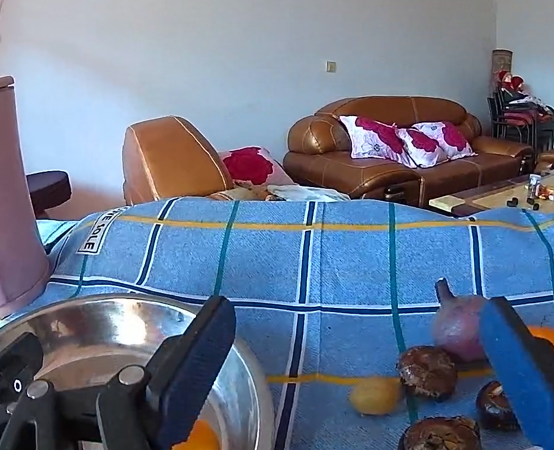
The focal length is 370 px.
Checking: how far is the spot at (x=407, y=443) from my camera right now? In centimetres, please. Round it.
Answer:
Depth: 15 centimetres.
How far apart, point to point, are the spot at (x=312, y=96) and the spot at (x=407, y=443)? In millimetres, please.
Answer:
Just about 2802 millimetres.
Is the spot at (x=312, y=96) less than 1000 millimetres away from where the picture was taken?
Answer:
No
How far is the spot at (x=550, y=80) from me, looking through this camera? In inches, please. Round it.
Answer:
The camera is 119 inches from the spot at (x=550, y=80).
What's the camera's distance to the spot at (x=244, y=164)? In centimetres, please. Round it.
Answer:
Depth: 195 centimetres.
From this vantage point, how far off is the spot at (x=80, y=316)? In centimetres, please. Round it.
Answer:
Depth: 26 centimetres.
